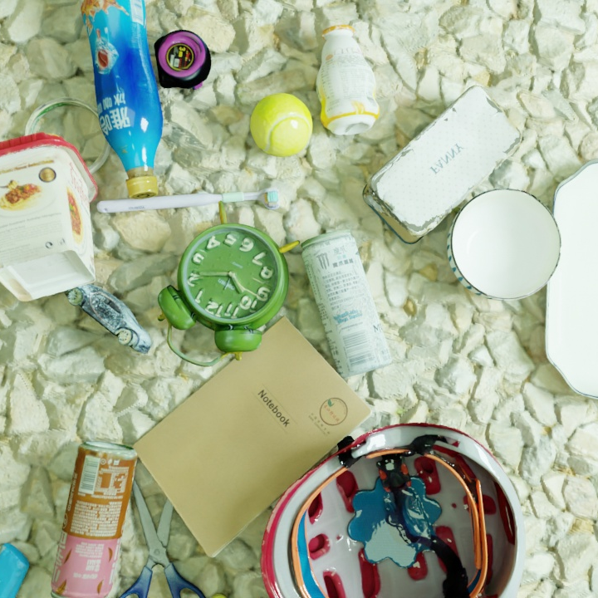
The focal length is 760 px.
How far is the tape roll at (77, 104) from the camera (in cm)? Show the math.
Opposite edges: (35, 108), (110, 152)
True size ≈ 9.1 cm
Apparent size = sqrt((110 - 35)^2 + (152 - 108)^2) = 87 px
Distance from the camera = focal length * true size / apparent size = 760 * 9.1 / 87 = 79.5 cm
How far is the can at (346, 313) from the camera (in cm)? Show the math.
Opposite edges: (323, 233), (366, 373)
True size ≈ 15.1 cm
Apparent size = sqrt((366 - 323)^2 + (373 - 233)^2) = 146 px
Distance from the camera = focal length * true size / apparent size = 760 * 15.1 / 146 = 78.6 cm
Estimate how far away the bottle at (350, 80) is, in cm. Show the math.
Opposite edges: (337, 25), (353, 135)
True size ≈ 11.7 cm
Apparent size = sqrt((353 - 337)^2 + (135 - 25)^2) = 111 px
Distance from the camera = focal length * true size / apparent size = 760 * 11.7 / 111 = 80.1 cm
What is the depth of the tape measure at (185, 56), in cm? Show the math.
Opposite edges: (182, 30), (182, 88)
True size ≈ 6.1 cm
Apparent size = 88 - 30 = 58 px
Distance from the camera = focal length * true size / apparent size = 760 * 6.1 / 58 = 79.9 cm
